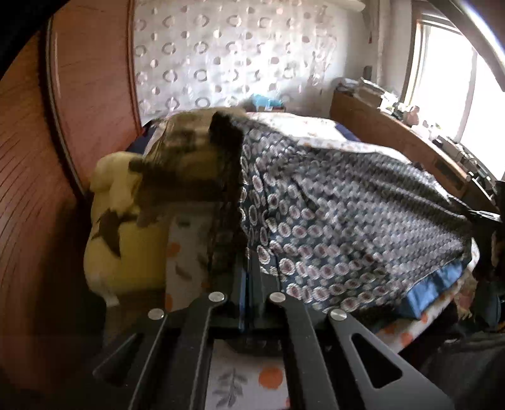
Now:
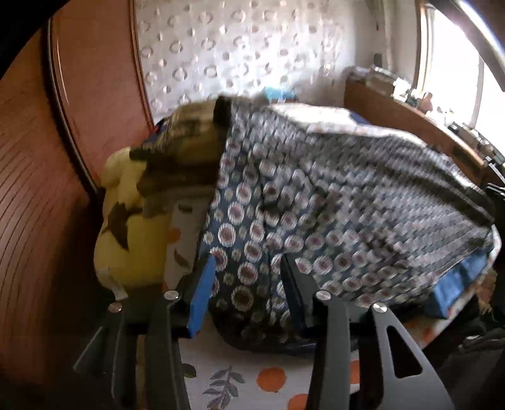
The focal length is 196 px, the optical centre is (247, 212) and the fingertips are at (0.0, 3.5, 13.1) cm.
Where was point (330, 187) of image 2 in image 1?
[318, 200]
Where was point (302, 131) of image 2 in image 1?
[292, 146]
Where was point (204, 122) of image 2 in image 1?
[199, 134]
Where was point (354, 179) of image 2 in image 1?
[340, 193]
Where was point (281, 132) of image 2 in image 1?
[275, 146]
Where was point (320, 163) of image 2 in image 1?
[310, 177]
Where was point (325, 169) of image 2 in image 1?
[314, 183]
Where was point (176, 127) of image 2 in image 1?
[171, 138]
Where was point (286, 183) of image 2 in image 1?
[283, 195]
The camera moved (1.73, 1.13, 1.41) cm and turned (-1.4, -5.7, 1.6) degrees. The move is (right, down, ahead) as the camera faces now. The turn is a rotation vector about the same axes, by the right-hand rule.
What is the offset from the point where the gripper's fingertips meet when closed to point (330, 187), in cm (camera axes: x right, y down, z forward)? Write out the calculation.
Same point in image 1: (318, 200)
Lens distortion: too large to triangulate
Estimated depth ≈ 21.4 cm
Right of the camera ≈ 9.6 cm
Down from the camera ≈ -3.0 cm
From the fingertips = (right, down, depth) − fingertips = (9.6, -3.0, 21.4) − (0.0, 3.5, 13.1) = (9.6, -6.5, 8.3) cm
Between the fingers? no
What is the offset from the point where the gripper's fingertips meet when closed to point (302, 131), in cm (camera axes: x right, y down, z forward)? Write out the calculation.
Same point in image 1: (292, 146)
Lens distortion: too large to triangulate
Estimated depth ≈ 27.6 cm
Right of the camera ≈ 8.4 cm
Down from the camera ≈ -12.5 cm
From the fingertips = (right, down, depth) − fingertips = (8.4, -12.5, 27.6) − (0.0, 3.5, 13.1) = (8.4, -16.0, 14.5) cm
Between the fingers? no
